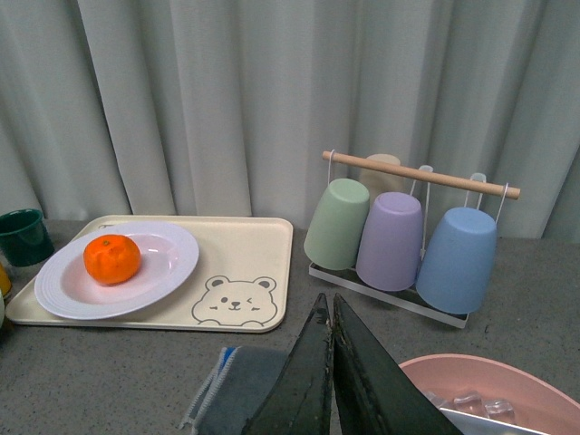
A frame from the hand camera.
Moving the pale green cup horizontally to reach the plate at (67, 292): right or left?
Left.
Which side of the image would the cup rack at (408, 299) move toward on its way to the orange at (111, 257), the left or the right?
Left.
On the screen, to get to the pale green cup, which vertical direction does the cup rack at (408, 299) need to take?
Up.
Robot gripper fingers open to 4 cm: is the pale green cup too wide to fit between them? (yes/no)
Yes.
